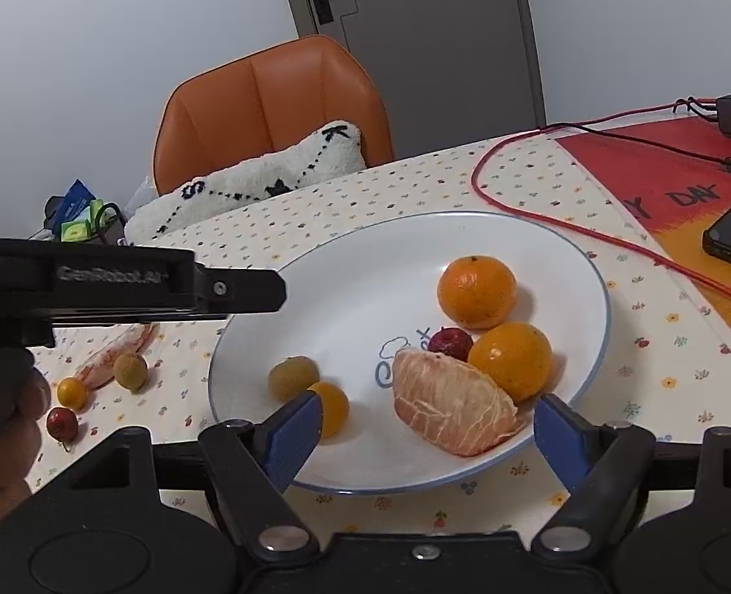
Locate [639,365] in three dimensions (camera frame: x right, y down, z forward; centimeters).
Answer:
(13.4, 3.5, 20.8)

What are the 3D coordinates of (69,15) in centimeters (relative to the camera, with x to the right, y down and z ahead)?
(-129.5, -114.7, 147.4)

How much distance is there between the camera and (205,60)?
1652 millimetres

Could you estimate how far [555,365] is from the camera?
19.9 cm

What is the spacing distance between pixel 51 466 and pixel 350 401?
22.9 centimetres

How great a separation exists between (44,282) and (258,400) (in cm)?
14.6

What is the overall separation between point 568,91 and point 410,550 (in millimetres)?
1747

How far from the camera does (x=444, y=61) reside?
5.535ft

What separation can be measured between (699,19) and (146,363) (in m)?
1.061

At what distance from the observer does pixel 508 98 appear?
5.812 ft

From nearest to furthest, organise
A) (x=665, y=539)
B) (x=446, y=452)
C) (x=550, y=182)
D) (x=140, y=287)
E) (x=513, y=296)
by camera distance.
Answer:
(x=665, y=539)
(x=140, y=287)
(x=446, y=452)
(x=513, y=296)
(x=550, y=182)

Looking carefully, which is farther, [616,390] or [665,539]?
[616,390]

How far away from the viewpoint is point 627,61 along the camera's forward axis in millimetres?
1008

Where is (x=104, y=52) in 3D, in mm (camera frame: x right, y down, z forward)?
(-1118, -985, 1586)

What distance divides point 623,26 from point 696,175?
92.3 centimetres

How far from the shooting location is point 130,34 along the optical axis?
5.115 feet

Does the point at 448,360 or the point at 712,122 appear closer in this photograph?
the point at 448,360

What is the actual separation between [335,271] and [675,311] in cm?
21.2

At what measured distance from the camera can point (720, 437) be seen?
0.072 m

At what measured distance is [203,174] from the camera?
89.6cm

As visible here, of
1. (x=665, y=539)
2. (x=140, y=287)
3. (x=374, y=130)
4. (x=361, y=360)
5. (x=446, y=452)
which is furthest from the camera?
(x=374, y=130)

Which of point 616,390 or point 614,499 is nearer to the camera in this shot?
point 614,499

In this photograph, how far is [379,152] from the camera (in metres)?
0.872
